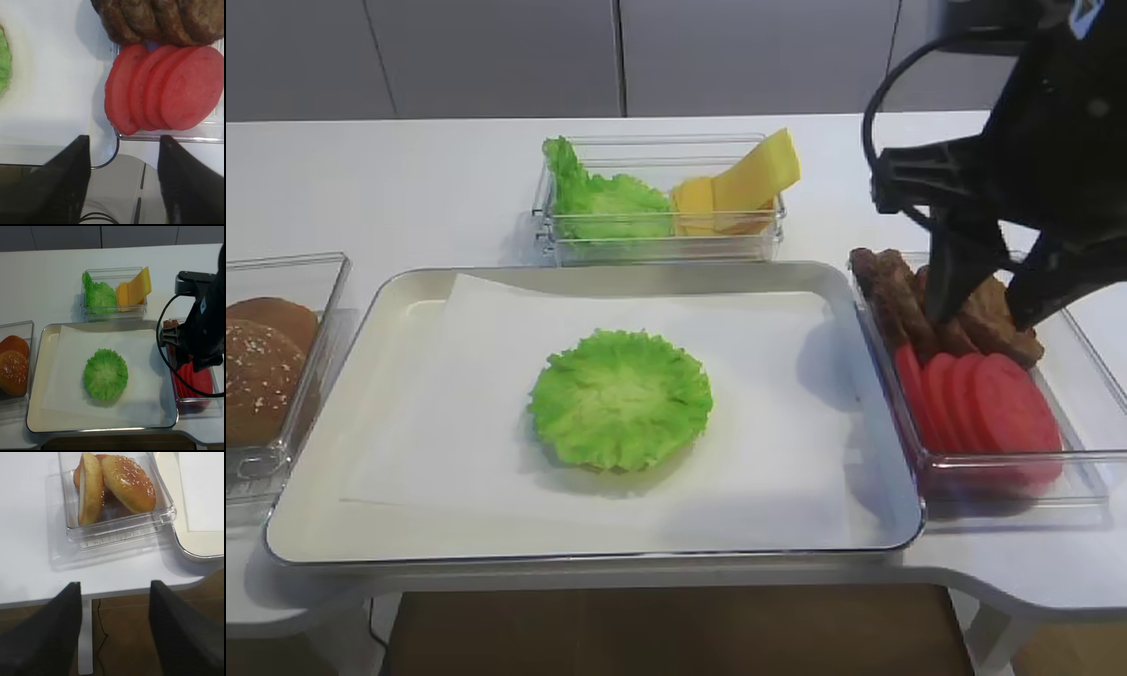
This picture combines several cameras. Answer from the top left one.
Q1. Can you tell me the distance from the gripper's fingers to the tomato slices at <170, 89>, in inches? Spell it out.
A1. four inches

